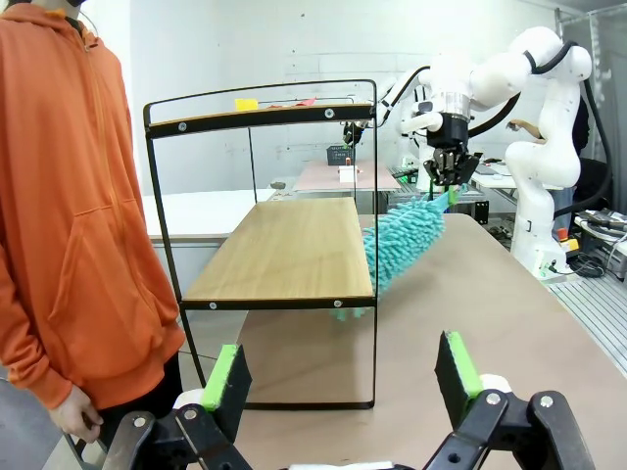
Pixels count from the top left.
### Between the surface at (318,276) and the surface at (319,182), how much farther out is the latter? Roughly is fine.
about 1.70 m

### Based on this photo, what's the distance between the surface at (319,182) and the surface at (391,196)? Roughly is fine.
about 0.56 m

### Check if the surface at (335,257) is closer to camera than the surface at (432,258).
yes

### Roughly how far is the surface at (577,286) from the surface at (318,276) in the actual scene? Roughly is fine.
about 0.91 m

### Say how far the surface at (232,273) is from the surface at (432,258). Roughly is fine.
about 0.54 m

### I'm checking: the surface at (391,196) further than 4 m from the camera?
no

